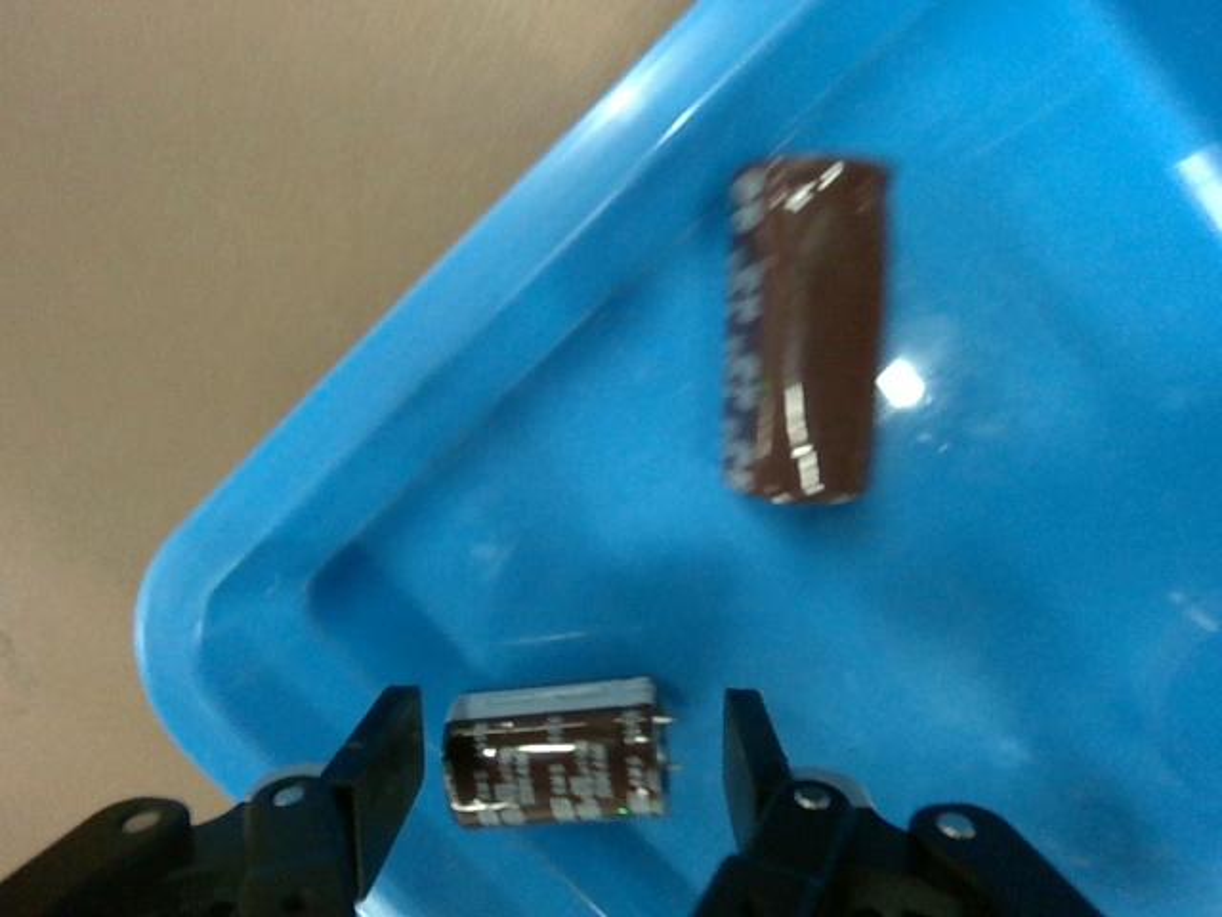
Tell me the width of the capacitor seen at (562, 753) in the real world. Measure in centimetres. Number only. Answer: 2.8
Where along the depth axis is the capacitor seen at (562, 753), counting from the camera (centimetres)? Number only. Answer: 15.2
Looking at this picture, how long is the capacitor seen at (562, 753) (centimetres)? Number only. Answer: 4.8
